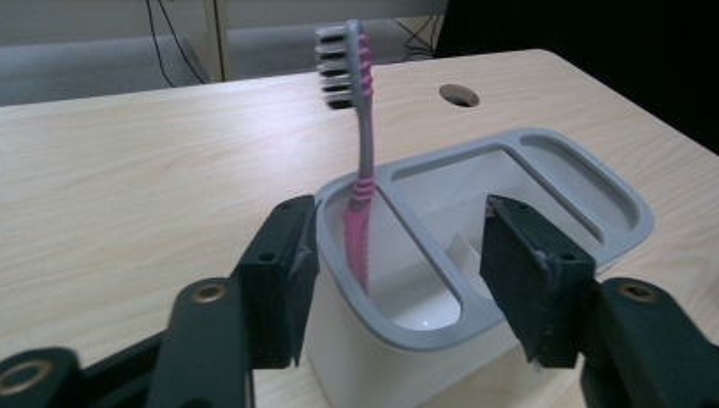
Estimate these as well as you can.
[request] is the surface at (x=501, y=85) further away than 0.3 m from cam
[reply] Yes.
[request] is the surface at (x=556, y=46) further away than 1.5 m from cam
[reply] No.
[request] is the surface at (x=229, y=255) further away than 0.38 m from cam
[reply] No.
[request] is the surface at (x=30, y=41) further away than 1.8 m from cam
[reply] No.
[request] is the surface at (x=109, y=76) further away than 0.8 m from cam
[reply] Yes.
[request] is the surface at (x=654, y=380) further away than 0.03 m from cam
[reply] Yes.
